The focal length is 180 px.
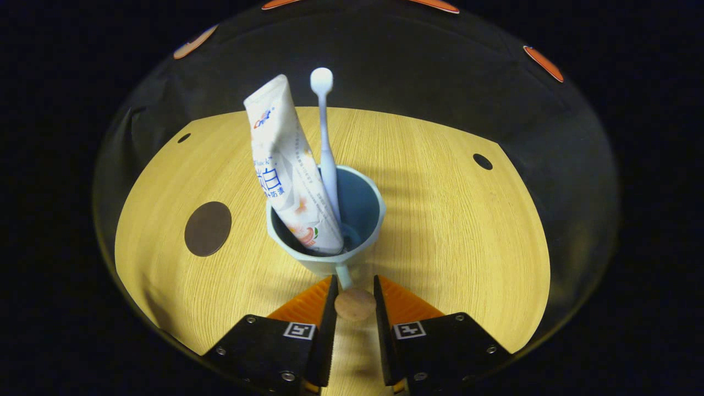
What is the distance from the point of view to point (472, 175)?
0.278 metres

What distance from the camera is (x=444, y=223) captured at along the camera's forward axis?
0.220 metres

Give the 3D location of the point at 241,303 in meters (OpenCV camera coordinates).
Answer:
(-0.128, 0.130, 0.141)

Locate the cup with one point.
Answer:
(364, 210)

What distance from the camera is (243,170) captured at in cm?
25.8

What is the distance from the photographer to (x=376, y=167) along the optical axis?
0.275 metres

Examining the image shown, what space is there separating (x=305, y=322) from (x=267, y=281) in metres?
0.114

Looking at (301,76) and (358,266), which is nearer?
(358,266)

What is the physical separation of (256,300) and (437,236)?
0.235 metres

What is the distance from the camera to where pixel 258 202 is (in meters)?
0.222

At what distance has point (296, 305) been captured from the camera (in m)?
0.094

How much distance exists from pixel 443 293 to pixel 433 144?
0.310 m

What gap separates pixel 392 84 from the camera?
0.956 ft

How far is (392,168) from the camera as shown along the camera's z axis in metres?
0.275

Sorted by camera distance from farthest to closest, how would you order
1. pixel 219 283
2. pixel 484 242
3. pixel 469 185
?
pixel 469 185 → pixel 484 242 → pixel 219 283

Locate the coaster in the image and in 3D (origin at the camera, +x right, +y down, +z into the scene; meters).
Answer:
(207, 228), at (-0.213, 0.042, 0.191)

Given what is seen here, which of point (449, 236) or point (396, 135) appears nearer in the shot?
point (449, 236)

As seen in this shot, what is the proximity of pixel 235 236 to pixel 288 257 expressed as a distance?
8.3 cm

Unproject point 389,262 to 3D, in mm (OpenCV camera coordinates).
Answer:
(41, 76, 189)
